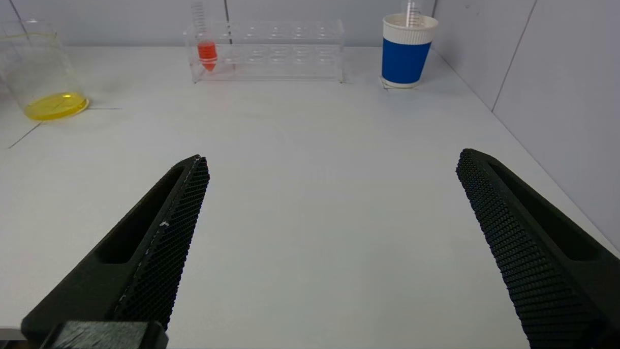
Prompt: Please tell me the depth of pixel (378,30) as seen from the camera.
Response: ~65.6 cm

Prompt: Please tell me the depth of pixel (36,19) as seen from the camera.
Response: ~63.2 cm

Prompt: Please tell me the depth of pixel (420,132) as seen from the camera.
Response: ~40.5 cm

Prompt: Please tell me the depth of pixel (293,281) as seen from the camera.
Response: ~24.1 cm

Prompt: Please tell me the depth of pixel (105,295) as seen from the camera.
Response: ~6.7 cm

